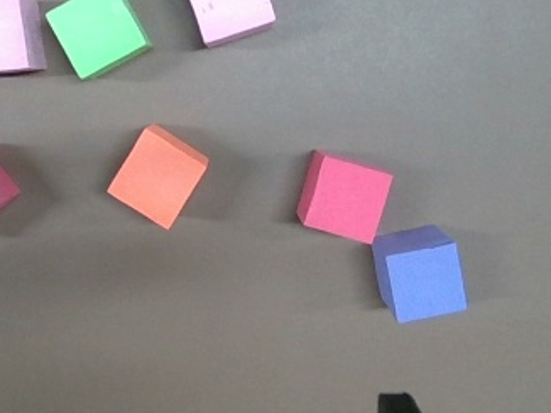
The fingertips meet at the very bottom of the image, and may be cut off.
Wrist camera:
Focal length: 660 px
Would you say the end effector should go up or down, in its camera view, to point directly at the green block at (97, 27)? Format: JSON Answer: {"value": "up"}
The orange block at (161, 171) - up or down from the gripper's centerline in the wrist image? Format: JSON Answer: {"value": "up"}
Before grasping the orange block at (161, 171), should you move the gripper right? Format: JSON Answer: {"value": false}
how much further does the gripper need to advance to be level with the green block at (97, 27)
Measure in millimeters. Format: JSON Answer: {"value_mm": 371}
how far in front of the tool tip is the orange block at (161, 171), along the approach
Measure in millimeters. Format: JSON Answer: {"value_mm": 371}
